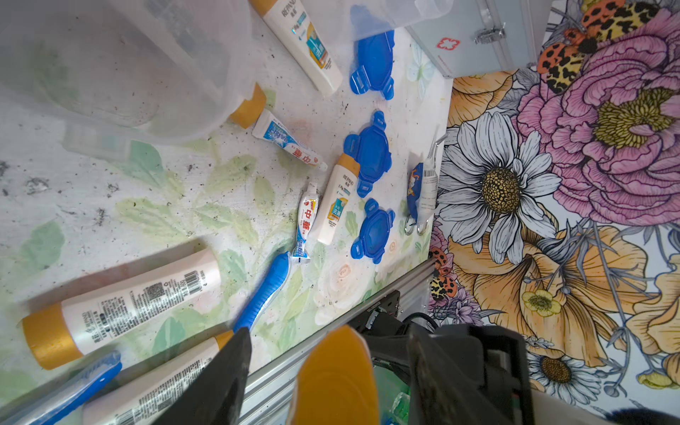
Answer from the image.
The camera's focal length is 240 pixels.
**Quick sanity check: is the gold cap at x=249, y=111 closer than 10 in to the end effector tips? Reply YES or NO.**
YES

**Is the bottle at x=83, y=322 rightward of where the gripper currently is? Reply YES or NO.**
NO

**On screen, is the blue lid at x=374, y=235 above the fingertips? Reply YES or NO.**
YES.

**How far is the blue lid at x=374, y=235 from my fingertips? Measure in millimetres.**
That's about 340 mm.

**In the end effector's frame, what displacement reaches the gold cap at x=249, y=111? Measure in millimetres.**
The gripper should go 75 mm left, 62 mm up and 166 mm forward.

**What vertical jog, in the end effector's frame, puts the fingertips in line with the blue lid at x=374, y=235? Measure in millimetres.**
It's 149 mm down in the gripper's frame.

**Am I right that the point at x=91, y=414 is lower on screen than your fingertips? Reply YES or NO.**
YES.

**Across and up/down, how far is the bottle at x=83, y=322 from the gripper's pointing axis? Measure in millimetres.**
The alignment correction needed for the bottle at x=83, y=322 in the gripper's frame is 170 mm left and 52 mm down.

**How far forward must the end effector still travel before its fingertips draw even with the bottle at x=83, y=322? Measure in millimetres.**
It's 50 mm.

